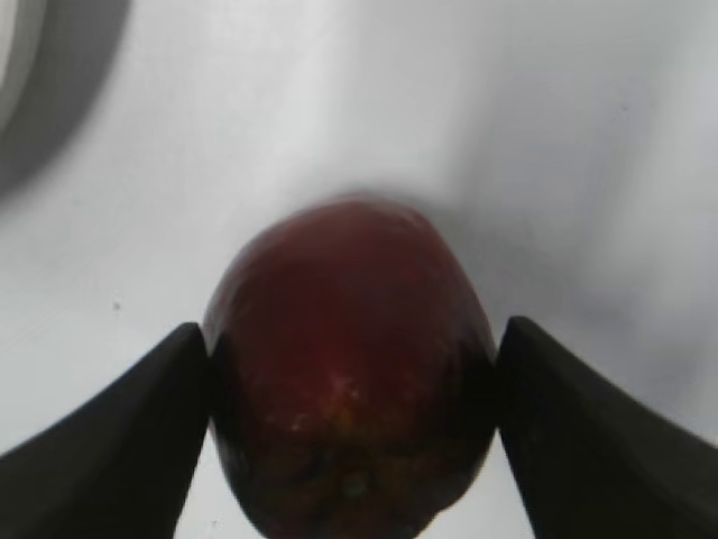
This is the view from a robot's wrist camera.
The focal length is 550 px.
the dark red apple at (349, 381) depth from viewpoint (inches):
3.7
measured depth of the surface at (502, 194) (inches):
6.6
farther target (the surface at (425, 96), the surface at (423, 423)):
surface at (425, 96)
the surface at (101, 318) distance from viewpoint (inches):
7.5
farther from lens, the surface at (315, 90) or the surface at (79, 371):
surface at (79, 371)
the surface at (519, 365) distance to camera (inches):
4.1
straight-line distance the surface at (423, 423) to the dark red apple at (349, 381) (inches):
0.6
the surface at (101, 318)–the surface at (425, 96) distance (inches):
5.2
